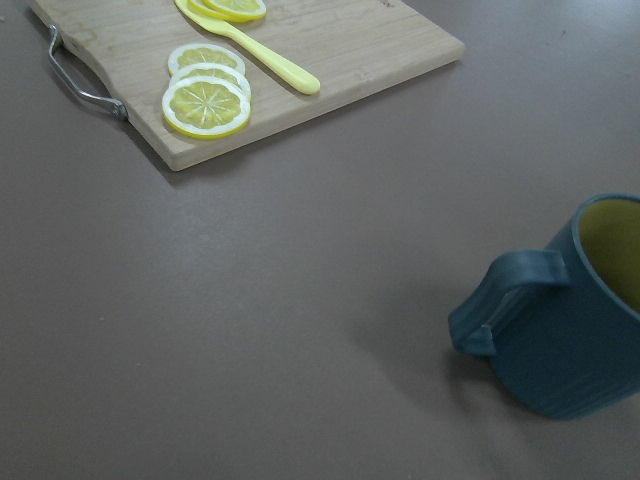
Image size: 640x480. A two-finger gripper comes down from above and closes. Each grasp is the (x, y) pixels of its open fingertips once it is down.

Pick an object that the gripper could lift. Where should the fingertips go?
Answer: [[149, 97], [265, 108]]

